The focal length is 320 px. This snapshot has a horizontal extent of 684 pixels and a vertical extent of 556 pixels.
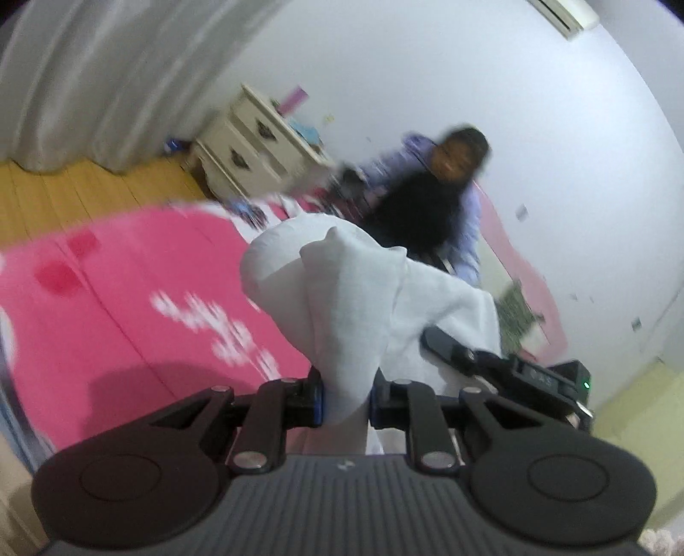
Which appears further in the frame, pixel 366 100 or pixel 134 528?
pixel 366 100

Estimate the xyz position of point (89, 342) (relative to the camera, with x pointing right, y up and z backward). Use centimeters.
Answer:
(-21.1, -4.0, -19.7)

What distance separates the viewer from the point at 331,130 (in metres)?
1.503

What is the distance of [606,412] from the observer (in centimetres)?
150.7

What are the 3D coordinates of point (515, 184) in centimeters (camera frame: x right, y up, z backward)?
(86.4, 56.4, -141.5)

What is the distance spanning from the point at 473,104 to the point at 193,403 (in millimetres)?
1731

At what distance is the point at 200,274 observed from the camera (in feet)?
1.168

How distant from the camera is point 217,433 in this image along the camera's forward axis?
7.3 cm

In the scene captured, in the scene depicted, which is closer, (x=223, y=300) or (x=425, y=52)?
(x=223, y=300)

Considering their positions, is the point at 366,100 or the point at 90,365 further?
the point at 366,100

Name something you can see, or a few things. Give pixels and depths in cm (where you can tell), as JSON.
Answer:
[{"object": "white garment", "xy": [342, 291]}, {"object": "pink mat", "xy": [107, 300], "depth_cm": 23.0}, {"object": "cream drawer chest", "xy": [257, 146], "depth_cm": 125.9}]

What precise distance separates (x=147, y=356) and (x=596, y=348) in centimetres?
220.4

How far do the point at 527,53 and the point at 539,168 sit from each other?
67.7 cm

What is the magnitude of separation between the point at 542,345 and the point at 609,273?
61.5 cm

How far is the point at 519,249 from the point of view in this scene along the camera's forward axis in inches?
59.75

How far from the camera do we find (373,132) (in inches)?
57.85

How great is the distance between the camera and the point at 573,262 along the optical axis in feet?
4.782

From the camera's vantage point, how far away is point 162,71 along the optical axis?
838 millimetres
